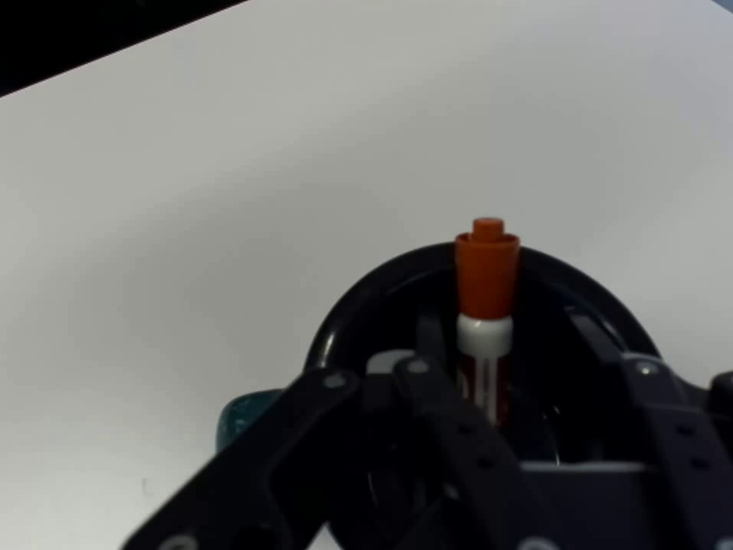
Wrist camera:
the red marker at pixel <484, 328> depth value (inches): 6.2
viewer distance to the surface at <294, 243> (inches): 11.4
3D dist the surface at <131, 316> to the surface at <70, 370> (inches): 1.3
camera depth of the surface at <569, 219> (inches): 11.3
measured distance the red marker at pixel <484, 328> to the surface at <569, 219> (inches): 6.2
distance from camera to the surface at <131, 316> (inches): 10.7
